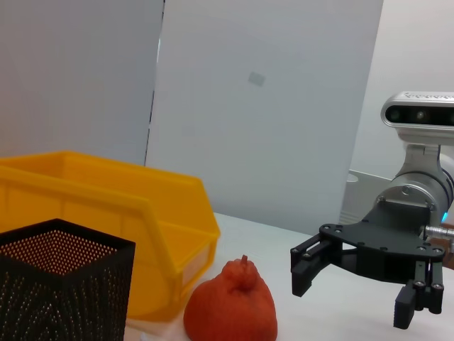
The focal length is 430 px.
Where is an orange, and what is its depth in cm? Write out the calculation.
Location: (231, 310)
Opposite edges: (191, 298), (272, 298)
Size in the image = 272 - 191 = 81 px
Actual size ≈ 7.3 cm
Depth = focal length × actual size / size in the image = 430 × 7.3 / 81 = 38.8 cm
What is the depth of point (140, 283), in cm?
39.7
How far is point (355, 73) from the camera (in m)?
0.804
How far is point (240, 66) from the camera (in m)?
0.830
